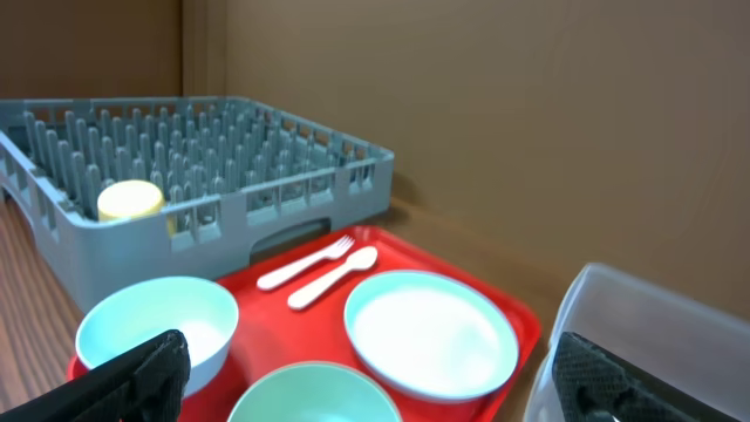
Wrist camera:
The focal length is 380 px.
Is my hand nearer to the bowl seen at 311,390 or to the plate seen at 430,333? Answer in a sentence.
Answer:
The bowl is nearer.
how far ahead of the gripper tips is the white utensil seen at 363,258 along its axis
(in mm) Tell me briefly.
Answer:
372mm.
How big is the gap between the gripper tips and the red tray seen at 279,334? (in mm) Tell me briefly.
Answer:
Around 316mm to the red tray seen at 279,334.
